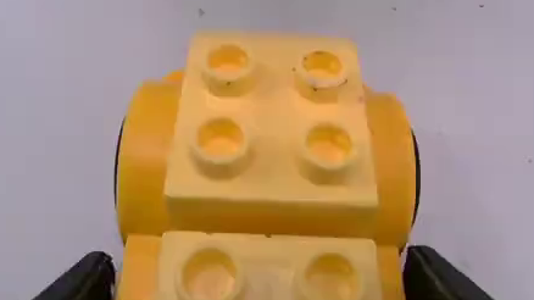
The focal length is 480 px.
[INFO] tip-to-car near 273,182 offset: Right: 0.1 centimetres / up: 3.0 centimetres / back: 1.1 centimetres.
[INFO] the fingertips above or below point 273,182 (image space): Below.
